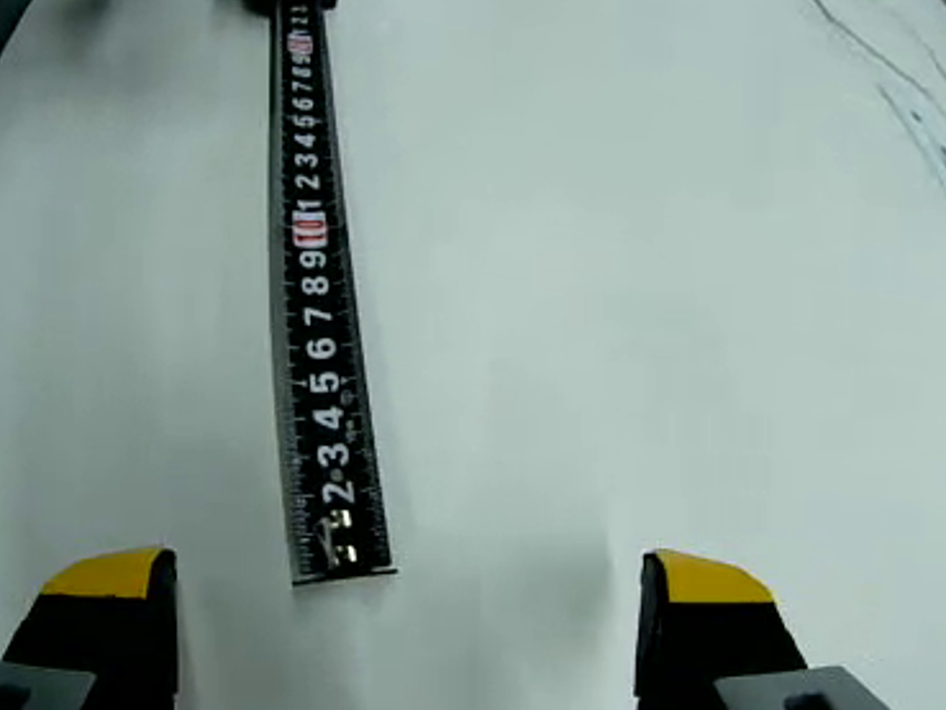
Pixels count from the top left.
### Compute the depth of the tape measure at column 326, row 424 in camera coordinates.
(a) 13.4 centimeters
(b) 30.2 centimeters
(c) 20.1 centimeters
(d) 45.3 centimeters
(a)

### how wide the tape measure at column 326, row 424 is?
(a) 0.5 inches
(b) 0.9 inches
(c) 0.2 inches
(b)

